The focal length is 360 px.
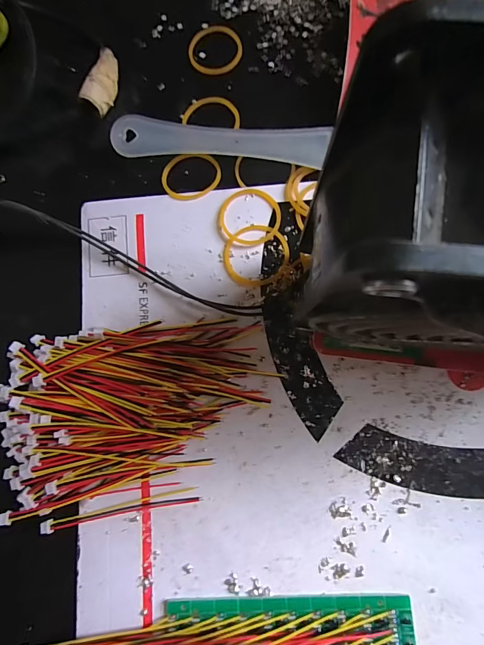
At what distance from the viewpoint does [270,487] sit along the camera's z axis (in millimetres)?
154

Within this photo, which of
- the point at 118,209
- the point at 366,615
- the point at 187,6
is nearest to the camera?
the point at 366,615

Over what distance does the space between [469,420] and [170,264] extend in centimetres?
15.4

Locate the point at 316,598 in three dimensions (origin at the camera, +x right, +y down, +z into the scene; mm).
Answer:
(31, 115, 148)

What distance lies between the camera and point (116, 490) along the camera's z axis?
159mm

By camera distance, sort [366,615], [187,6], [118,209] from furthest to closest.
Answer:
[187,6]
[118,209]
[366,615]

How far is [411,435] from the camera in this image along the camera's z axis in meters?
0.16

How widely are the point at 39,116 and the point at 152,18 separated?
8.7 cm

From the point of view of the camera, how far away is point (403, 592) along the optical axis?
0.480 ft

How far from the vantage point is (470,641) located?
141mm

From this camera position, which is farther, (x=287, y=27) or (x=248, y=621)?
(x=287, y=27)

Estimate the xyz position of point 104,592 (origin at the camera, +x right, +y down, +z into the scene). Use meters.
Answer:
(-0.059, 0.116, 0.153)

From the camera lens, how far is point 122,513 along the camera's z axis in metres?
0.16

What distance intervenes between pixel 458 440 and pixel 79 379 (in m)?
0.17

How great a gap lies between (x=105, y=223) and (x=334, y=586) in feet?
0.64

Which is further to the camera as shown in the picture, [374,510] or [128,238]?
[128,238]

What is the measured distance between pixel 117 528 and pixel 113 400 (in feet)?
0.19

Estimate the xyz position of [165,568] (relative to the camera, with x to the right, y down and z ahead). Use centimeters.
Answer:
(-3.3, 10.7, 15.4)

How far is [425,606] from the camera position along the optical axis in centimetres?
14.5

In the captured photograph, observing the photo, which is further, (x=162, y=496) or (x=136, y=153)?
(x=136, y=153)

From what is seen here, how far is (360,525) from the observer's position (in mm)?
152

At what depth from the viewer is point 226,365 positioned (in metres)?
0.16

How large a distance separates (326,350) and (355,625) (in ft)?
0.36
